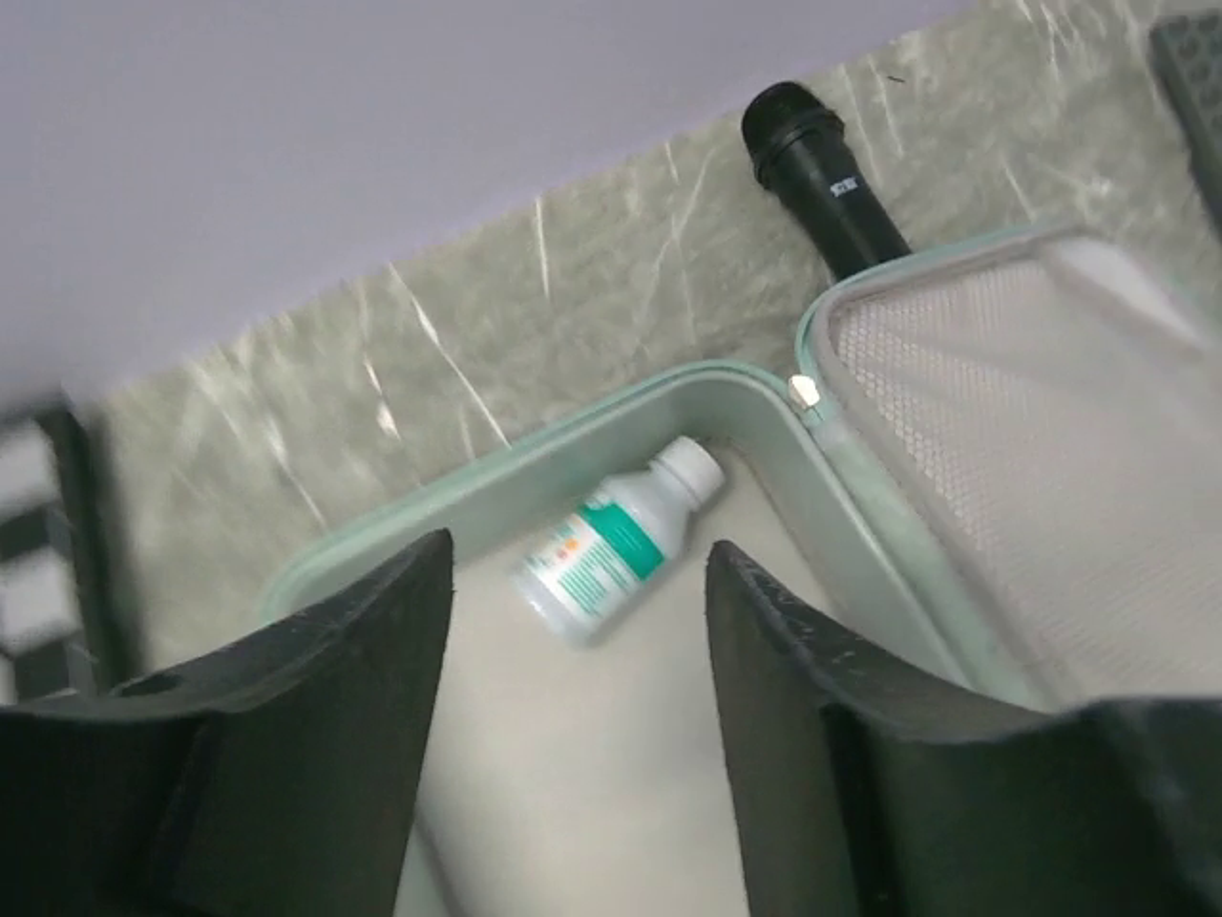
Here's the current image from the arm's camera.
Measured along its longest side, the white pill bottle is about 0.096 m.
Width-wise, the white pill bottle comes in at 0.044 m.
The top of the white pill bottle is 0.049 m above the table.
